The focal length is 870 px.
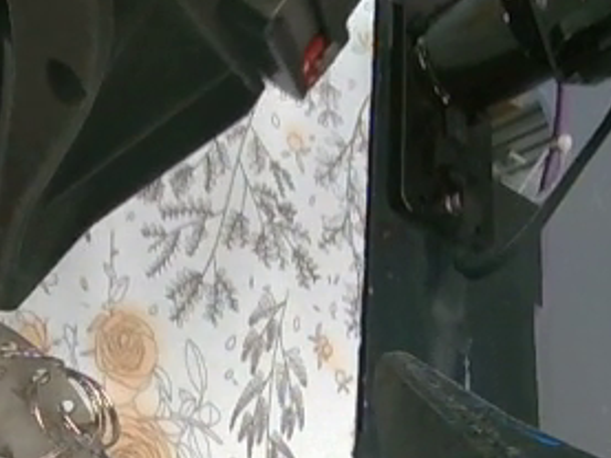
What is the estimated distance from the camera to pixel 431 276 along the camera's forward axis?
0.44 meters

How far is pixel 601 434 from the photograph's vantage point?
1.602 feet

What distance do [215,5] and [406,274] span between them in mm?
292

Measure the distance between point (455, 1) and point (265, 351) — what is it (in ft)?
0.72

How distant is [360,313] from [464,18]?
0.537 ft

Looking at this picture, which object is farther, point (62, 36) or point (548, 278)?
point (548, 278)

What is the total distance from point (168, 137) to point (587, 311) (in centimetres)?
38.8

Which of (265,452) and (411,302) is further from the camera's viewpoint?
(411,302)

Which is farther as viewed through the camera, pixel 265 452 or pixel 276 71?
pixel 265 452

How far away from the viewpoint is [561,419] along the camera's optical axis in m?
0.47

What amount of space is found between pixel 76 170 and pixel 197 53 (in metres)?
0.03

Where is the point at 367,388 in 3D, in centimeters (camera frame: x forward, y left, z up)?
(38.8, -2.7, -7.1)

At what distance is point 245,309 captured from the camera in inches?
13.85

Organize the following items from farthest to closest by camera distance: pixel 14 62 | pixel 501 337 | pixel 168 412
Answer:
pixel 501 337 → pixel 168 412 → pixel 14 62

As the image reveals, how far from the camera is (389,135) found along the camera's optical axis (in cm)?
45.1

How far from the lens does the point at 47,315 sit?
29.2 cm

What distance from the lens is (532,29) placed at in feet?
1.43

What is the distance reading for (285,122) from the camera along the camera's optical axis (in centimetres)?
40.2

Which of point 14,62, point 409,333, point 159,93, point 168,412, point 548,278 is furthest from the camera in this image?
point 548,278

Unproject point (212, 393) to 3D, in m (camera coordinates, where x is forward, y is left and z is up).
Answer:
(0.328, 0.036, -0.063)

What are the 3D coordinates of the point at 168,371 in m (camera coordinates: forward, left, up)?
(0.318, 0.051, -0.053)

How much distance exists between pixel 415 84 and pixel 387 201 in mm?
72

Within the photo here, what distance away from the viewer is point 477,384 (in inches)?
17.02
